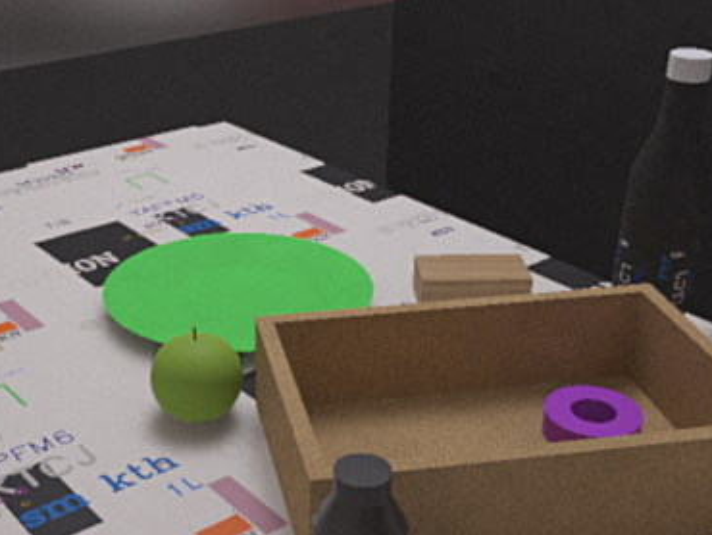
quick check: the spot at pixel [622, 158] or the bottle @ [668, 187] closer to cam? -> bottle @ [668, 187]
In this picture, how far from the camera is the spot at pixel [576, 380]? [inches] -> 33.1
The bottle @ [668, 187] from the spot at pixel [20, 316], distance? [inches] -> 21.2
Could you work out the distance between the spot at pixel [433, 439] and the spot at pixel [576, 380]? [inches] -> 5.7
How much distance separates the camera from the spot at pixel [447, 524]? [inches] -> 24.6
